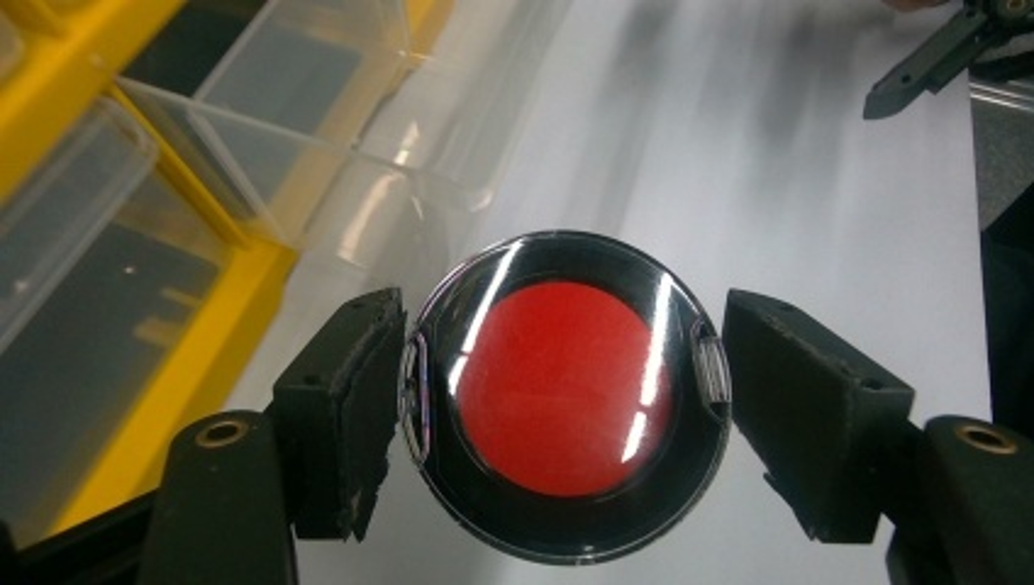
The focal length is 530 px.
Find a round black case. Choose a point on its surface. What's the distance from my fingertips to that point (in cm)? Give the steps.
Where the fingertips would meet: at (565, 323), depth ≈ 11.2 cm
Round black case: at (566, 396), depth ≈ 8.3 cm
Forward = object depth - fingertip depth = 8.3 - 11.2 = -2.9 cm
Right of the fingertips ≈ -0.2 cm
Down from the fingertips ≈ 1.0 cm
Straight-line distance = sqrt(forward^2 + right^2 + down^2) = sqrt((-2.9)^2 + (-0.2)^2 + 1.0^2) = 3.1 cm
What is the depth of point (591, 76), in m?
0.29
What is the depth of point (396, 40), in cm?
24.0
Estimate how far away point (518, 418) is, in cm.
8.2
